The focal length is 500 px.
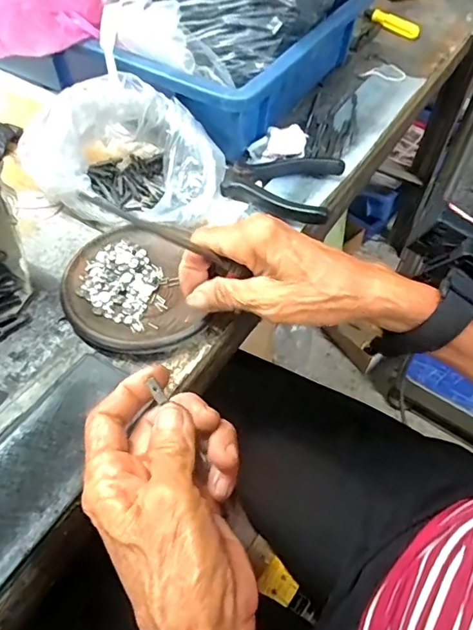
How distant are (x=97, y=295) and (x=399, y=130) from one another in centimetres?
40.7

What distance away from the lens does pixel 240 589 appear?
0.201m

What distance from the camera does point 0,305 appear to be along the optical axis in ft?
1.115

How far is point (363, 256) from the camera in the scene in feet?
4.218

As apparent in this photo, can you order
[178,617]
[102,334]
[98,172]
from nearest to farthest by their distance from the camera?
[178,617] < [102,334] < [98,172]

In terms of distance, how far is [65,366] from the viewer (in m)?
0.323

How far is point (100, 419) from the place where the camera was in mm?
239

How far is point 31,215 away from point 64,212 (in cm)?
2.6

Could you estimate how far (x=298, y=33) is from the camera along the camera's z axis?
45.9 centimetres

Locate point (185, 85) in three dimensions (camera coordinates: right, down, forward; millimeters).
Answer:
(-41, -186, 406)

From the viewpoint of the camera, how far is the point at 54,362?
32.6 cm

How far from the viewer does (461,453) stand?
425 mm

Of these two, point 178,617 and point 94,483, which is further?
point 94,483

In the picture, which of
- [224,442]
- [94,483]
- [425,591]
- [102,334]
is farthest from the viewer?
[102,334]

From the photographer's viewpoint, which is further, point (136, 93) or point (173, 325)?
point (136, 93)

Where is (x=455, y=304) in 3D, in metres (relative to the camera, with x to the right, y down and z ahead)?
(0.125, -0.006, 0.287)

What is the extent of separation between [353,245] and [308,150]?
84.2 cm

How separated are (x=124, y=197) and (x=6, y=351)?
163 millimetres

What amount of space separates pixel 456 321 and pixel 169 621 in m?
0.213

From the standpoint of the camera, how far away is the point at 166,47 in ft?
1.411

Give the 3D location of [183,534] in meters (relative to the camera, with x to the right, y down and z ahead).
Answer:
(-0.020, 0.084, 0.191)

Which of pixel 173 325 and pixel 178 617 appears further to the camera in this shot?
pixel 173 325

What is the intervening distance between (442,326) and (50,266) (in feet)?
0.907
